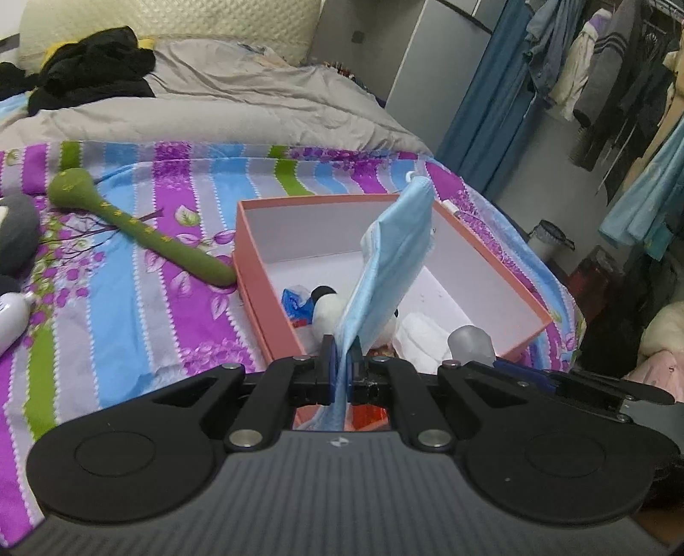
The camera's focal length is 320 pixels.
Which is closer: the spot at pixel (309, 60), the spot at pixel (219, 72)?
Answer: The spot at pixel (219, 72)
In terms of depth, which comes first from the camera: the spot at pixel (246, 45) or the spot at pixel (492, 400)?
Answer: The spot at pixel (492, 400)
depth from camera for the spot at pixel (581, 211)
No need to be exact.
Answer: ~69 in
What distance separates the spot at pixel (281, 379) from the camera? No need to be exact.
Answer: ~3 in
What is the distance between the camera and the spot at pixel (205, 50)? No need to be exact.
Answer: ~33 in
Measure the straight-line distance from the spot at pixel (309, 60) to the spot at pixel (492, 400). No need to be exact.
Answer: ~88 in
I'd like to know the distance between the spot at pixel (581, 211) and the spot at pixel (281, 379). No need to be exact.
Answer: ~95 in
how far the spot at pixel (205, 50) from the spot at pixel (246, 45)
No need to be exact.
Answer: ~11 in
